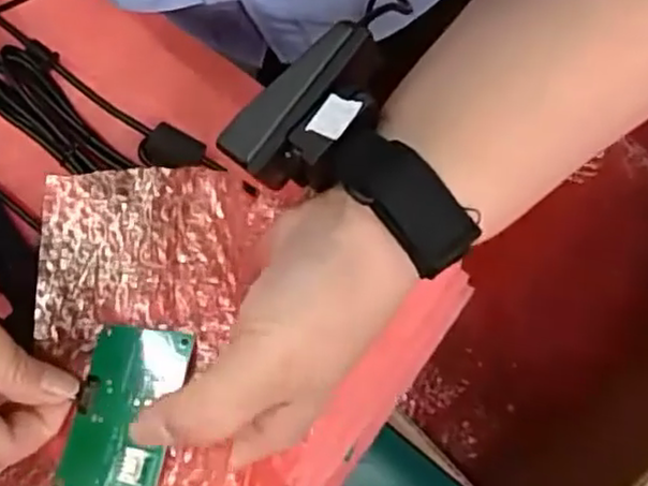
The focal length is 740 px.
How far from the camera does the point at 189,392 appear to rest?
247mm

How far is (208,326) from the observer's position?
30.0 centimetres

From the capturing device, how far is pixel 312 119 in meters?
0.276

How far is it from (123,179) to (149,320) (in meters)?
0.065

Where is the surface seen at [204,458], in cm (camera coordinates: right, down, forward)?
(-4.6, 7.9, 27.5)

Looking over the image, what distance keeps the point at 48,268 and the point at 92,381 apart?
54mm

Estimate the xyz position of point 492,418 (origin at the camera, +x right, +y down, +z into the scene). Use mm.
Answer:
(165, 178, 820)

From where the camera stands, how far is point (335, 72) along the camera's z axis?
0.917 ft

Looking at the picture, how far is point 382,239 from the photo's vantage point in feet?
0.872

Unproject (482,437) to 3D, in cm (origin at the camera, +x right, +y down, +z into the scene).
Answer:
(15.2, 19.4, 80.9)

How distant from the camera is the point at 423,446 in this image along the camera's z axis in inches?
22.35

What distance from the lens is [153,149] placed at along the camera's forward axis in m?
0.380

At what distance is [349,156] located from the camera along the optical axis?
0.910ft

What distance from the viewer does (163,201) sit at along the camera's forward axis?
1.038 feet

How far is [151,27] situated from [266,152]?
0.170 metres

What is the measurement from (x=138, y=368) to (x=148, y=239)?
2.18 inches

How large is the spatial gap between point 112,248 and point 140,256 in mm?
14
